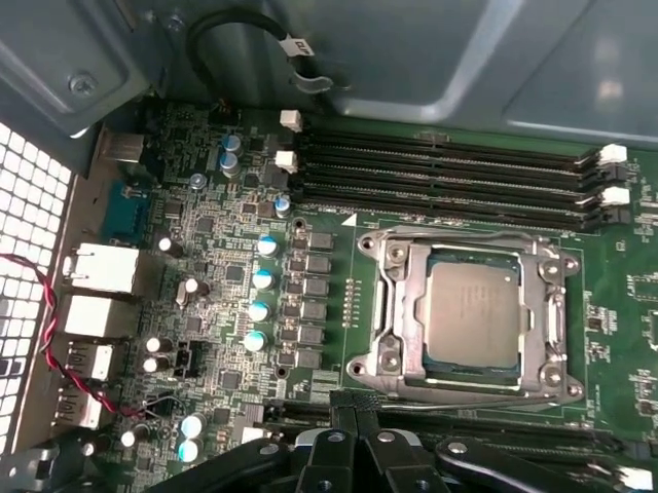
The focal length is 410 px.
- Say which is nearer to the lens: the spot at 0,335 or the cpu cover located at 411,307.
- Going with the spot at 0,335.
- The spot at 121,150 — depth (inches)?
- Maybe 6.5 in.
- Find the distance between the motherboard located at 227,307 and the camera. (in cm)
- Somewhere near 17.9 cm.
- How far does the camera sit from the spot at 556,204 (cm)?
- Somewhere near 19.0 cm.
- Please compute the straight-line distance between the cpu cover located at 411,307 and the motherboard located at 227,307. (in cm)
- ~8.0 cm
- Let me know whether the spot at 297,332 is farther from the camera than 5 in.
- yes
